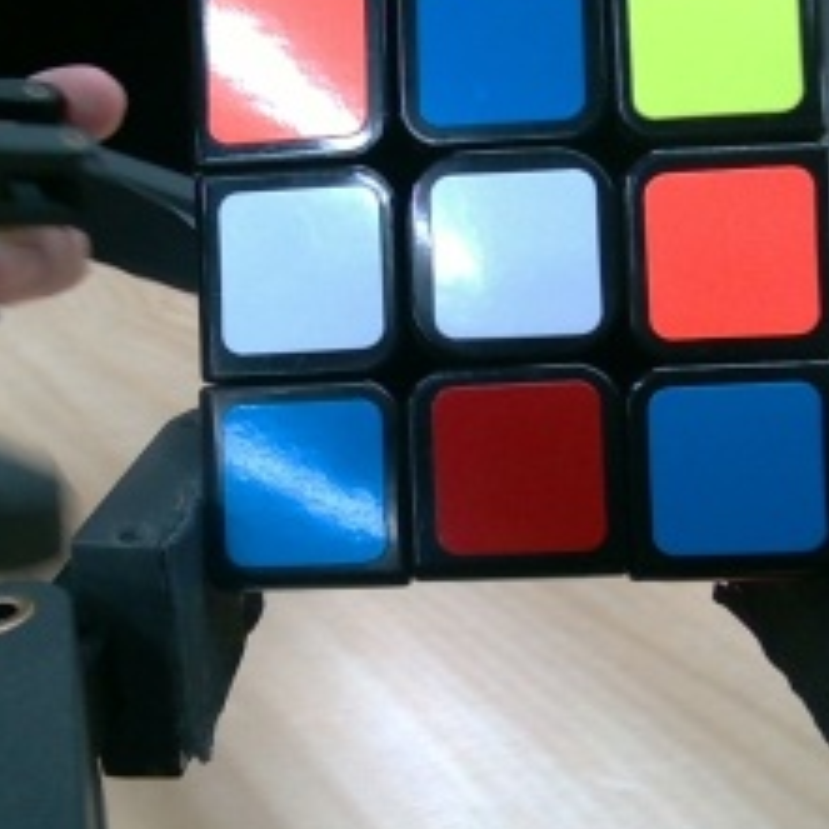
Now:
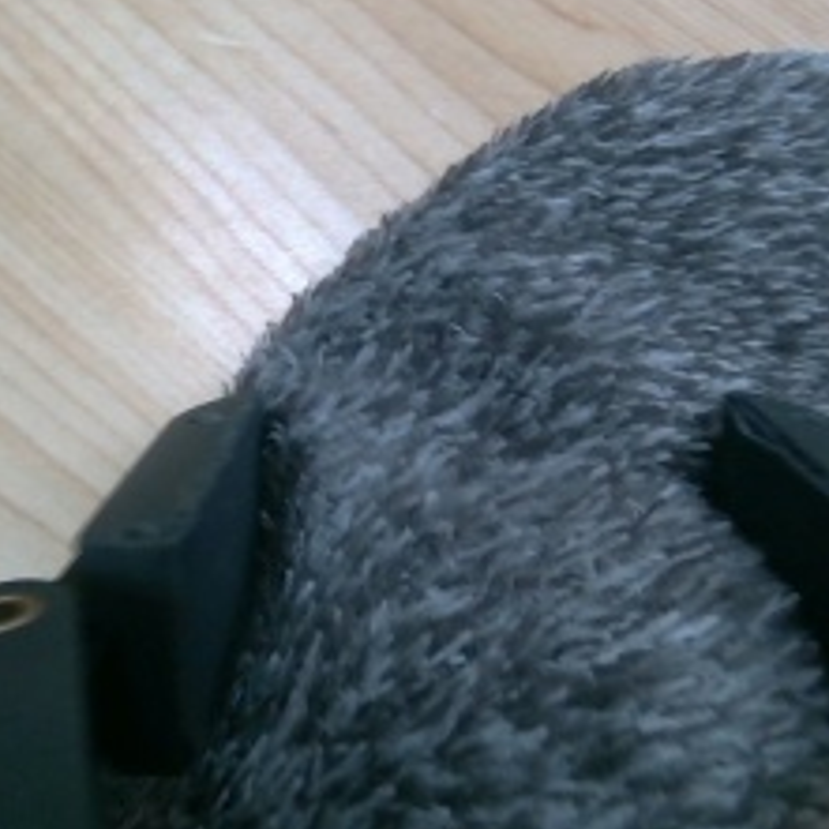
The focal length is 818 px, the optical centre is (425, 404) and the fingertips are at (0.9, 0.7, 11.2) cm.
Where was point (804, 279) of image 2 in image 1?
out of view
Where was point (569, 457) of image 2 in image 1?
out of view
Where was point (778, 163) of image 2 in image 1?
out of view
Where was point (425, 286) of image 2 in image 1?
out of view
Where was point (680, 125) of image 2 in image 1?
out of view
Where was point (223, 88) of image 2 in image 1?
[622, 824]
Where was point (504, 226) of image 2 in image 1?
out of view
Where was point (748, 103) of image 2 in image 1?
out of view
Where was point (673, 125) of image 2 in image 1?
out of view
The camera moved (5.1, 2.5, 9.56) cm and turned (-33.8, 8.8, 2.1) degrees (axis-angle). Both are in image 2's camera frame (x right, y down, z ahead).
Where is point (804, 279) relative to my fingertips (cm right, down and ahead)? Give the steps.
Same point in image 1: out of view, so can't triangulate
Depth ≈ 10.7 cm
Right of the camera = (x - centre x) × depth / focal length = (804 - 425) × 10.7 / 818 = 5.0 cm
Down from the camera = (y - centre y) × depth / focal length = (279 - 404) × 10.7 / 818 = -1.6 cm
From the fingertips = (right, down, depth) - fingertips = (5.0, -1.6, 10.7) - (0.9, 0.7, 11.2) = (4.1, -2.3, -0.5) cm
Between the fingers? no
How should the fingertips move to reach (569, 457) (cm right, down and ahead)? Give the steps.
Same point in image 1: out of view, so can't triangulate
Depth ≈ 9.1 cm
Right of the camera = (x - centre x) × depth / focal length = (569 - 425) × 9.1 / 818 = 1.6 cm
Down from the camera = (y - centre y) × depth / focal length = (457 - 404) × 9.1 / 818 = 0.6 cm
From the fingertips = (right, down, depth) - fingertips = (1.6, 0.6, 9.1) - (0.9, 0.7, 11.2) = (0.7, -0.1, -2.1) cm
Between the fingers? yes
